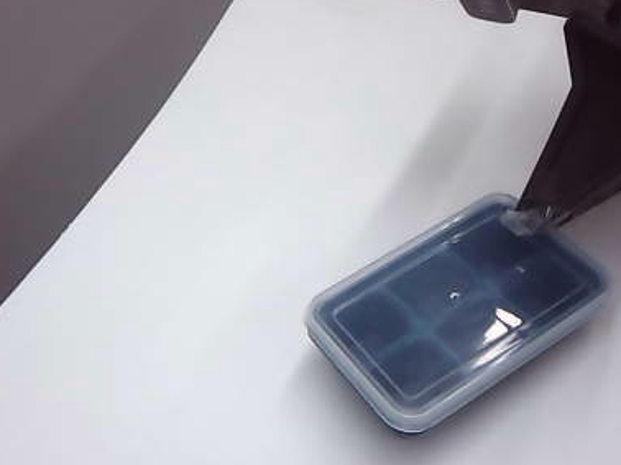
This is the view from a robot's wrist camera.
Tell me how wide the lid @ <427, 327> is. 7 cm
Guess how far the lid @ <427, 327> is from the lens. 29 cm
